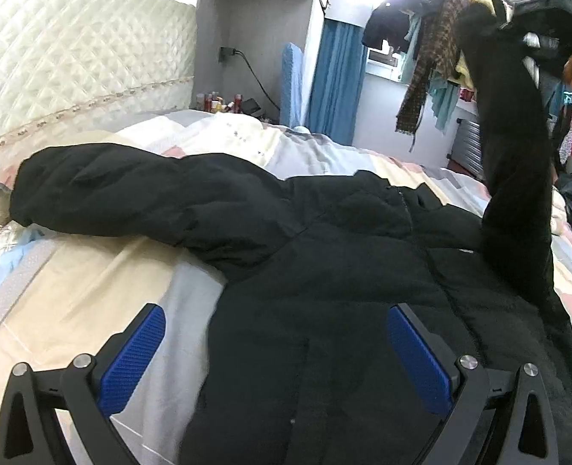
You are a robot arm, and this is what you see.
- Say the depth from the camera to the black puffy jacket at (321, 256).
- ~31.6 cm
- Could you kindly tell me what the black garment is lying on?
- The black garment is lying on the bed.
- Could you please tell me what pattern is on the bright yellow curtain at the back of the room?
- The curtain is blue, not yellow.
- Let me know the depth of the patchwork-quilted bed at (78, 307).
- ~20.6 cm
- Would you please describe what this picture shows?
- A black garment is spread out on a bed with a pale patchwork cover, with gripper fingers at the lower edges and a blue curtain and hanging clothes in the background.
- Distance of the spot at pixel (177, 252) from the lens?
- ~30.4 cm
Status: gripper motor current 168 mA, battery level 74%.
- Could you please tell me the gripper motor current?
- The gripper motor current is 168 mA.
